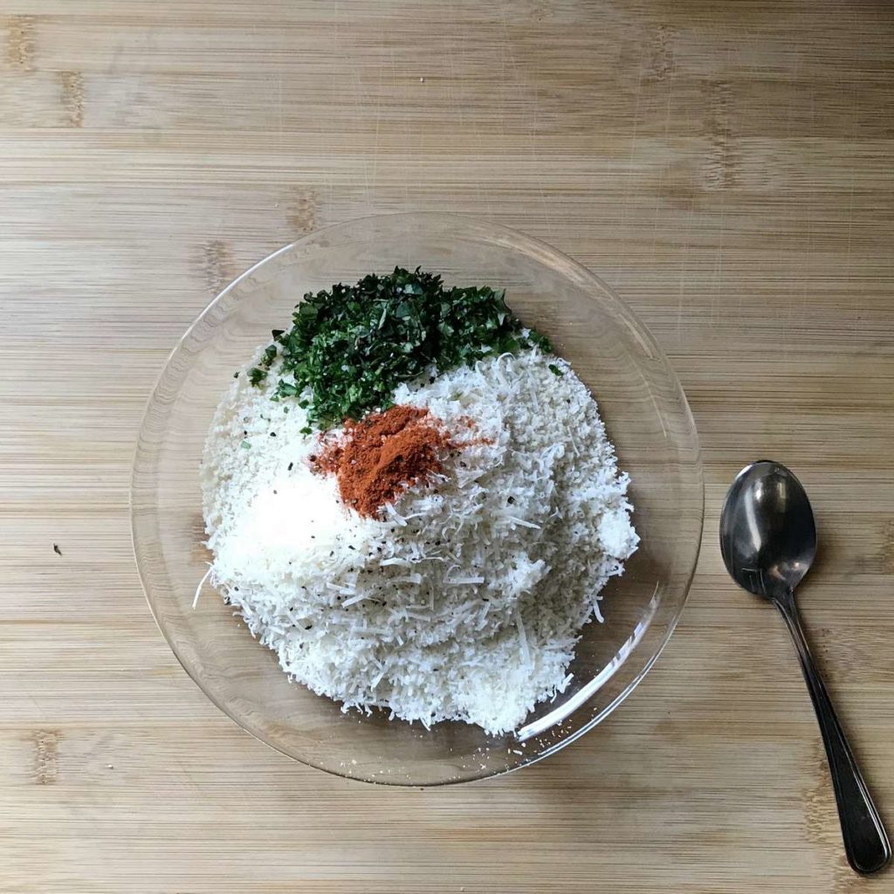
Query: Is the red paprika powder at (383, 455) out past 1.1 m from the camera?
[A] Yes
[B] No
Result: B
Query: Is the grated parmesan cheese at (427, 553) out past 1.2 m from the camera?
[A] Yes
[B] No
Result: B
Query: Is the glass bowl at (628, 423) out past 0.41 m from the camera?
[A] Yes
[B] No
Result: A
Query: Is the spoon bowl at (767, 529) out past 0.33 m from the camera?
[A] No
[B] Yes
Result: B
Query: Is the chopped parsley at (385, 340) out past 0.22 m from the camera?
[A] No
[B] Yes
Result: B
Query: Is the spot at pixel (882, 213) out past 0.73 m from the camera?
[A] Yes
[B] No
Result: B
